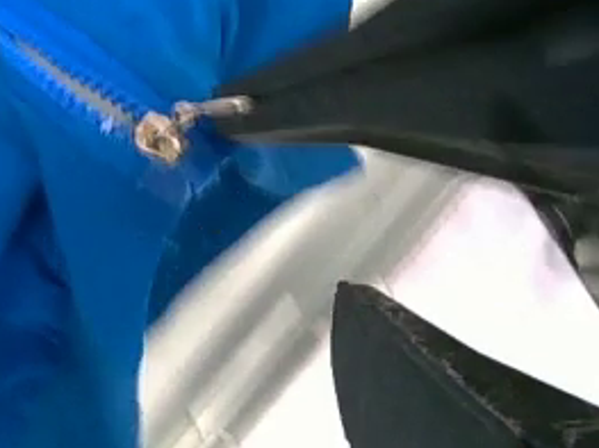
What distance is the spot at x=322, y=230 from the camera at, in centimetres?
42cm.

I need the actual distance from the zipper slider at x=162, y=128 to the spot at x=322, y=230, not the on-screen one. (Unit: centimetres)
24cm.

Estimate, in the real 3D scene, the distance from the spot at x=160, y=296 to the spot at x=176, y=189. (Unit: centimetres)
19cm.

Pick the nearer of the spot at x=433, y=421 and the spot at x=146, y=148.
The spot at x=433, y=421.

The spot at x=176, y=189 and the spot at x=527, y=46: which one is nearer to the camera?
The spot at x=527, y=46.

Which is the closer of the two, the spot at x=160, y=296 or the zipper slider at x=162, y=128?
The zipper slider at x=162, y=128.

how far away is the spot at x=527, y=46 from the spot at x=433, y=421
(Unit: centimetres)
5cm.

